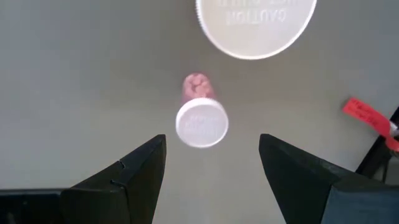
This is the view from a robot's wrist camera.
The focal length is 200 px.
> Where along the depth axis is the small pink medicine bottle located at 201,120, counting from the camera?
10.3 centimeters
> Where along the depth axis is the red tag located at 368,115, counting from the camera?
16.8 centimeters
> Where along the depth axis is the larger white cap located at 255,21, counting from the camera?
7.8 centimeters
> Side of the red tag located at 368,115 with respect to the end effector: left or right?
right
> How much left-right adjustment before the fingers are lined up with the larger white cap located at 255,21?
right: 1.2 centimeters
